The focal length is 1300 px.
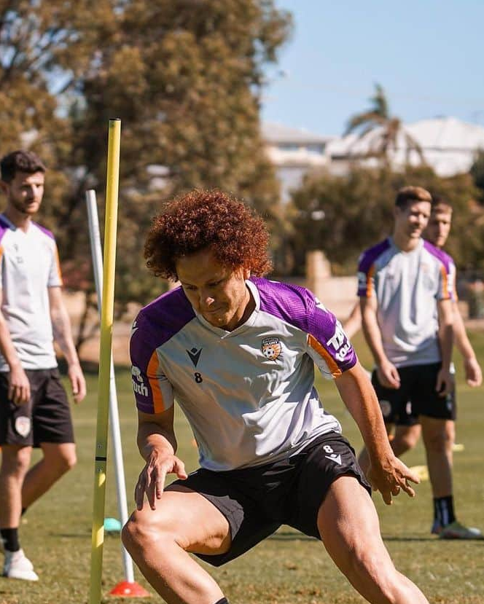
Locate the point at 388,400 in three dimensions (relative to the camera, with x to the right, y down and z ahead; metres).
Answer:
(1.20, 0.81, 10.63)

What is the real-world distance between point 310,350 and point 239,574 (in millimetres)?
4148

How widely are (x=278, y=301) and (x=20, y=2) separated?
37.6 m

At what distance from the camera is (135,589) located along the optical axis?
321 inches

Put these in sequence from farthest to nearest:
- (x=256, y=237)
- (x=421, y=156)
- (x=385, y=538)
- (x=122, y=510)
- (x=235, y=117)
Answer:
(x=421, y=156) > (x=235, y=117) > (x=385, y=538) > (x=122, y=510) > (x=256, y=237)

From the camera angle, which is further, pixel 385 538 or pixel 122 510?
pixel 385 538

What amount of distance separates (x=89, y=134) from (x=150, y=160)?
236 cm

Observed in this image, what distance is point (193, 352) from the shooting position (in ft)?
16.5

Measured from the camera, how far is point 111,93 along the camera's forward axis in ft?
137

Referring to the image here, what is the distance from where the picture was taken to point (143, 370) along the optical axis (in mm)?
5103

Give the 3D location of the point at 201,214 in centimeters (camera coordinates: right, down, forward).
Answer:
(-15, -32, 483)

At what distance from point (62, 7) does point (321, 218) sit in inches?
1117

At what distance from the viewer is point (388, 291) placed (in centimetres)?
1070

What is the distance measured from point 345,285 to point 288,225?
1109 cm

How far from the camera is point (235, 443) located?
5158 millimetres

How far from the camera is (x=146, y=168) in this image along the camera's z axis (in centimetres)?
4442

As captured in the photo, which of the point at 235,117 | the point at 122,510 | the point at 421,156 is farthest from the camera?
the point at 421,156

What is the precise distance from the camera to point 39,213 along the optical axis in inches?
1614

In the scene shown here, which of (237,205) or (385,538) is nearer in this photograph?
(237,205)

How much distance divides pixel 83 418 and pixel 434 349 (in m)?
18.4

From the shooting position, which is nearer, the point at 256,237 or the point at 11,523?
the point at 256,237

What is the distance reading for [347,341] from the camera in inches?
201

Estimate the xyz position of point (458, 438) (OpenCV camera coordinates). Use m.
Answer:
(3.57, 2.25, 21.37)
